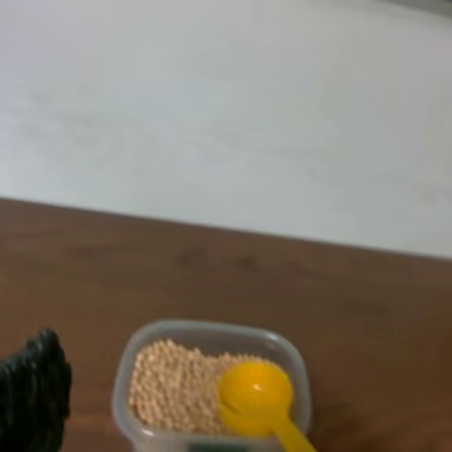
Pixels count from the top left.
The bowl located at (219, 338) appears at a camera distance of 15.5 inches.
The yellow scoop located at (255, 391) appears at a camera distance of 14.2 inches.
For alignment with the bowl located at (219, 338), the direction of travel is left.
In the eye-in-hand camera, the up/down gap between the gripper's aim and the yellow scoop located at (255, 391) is 8.4 inches down.
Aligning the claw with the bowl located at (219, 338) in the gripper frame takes 1.7 inches left and 7.6 inches down.
